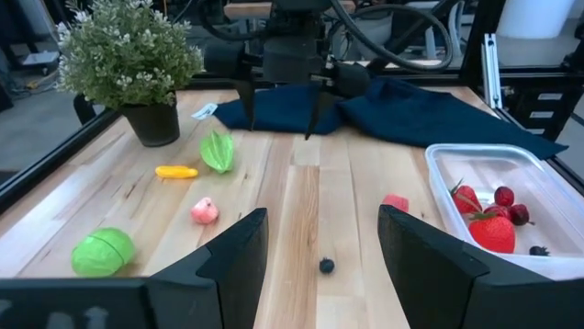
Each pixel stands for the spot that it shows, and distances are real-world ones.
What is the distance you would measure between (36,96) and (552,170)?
4060mm

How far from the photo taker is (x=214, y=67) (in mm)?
336

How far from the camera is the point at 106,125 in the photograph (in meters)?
0.570

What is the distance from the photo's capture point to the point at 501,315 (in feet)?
0.163

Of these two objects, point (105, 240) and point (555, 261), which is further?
point (105, 240)

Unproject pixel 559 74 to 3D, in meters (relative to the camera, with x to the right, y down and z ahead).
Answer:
(0.578, -0.193, 0.634)

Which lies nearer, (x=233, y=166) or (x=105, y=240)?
(x=105, y=240)

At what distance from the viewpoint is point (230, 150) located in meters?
0.433

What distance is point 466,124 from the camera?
19.84 inches

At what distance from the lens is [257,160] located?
45.6cm

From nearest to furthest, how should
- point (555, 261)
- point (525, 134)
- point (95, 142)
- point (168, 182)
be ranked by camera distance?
point (555, 261)
point (168, 182)
point (525, 134)
point (95, 142)

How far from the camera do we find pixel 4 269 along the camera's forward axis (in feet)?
1.011

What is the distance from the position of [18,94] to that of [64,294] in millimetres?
4199

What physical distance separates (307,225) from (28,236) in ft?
1.070

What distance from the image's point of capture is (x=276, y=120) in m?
0.531

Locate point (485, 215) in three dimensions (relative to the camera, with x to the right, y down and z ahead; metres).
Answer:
(0.201, 0.053, 0.305)

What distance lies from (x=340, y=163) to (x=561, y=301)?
0.405 meters
